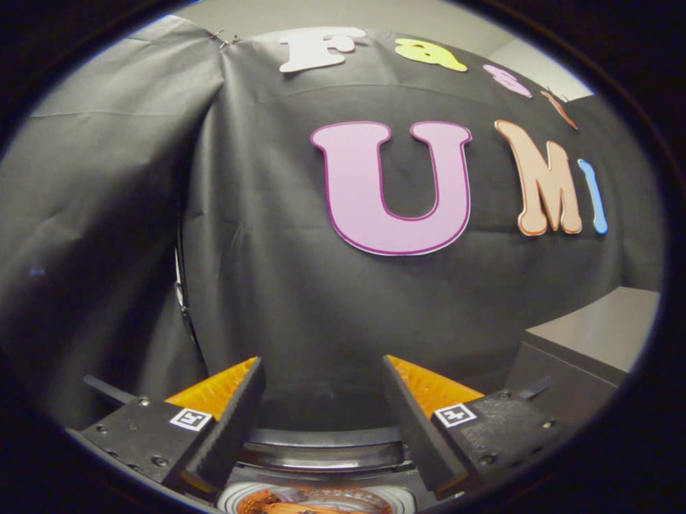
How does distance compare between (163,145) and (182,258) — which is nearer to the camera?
(163,145)

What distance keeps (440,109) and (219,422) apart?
0.559m

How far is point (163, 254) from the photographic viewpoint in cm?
33.5

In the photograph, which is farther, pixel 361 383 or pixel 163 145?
pixel 361 383

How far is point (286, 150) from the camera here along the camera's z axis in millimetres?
371

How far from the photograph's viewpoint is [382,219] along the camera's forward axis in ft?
1.202

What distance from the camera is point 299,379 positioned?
0.385 metres

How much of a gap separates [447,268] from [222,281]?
0.385 meters

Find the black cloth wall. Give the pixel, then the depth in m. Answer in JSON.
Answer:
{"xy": [265, 271], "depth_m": 0.370}

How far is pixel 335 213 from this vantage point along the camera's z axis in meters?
0.369

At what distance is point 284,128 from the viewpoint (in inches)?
14.73

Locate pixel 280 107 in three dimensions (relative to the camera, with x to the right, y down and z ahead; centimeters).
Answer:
(-12.3, -36.1, 38.1)

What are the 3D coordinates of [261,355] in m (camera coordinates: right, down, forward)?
(-0.147, 0.206, 0.376)

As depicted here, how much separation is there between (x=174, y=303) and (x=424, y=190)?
19.82 inches

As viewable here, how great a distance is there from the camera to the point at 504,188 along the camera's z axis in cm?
35.6

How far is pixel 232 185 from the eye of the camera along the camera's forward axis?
0.362m

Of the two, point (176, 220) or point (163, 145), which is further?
point (176, 220)

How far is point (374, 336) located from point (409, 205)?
0.849 ft
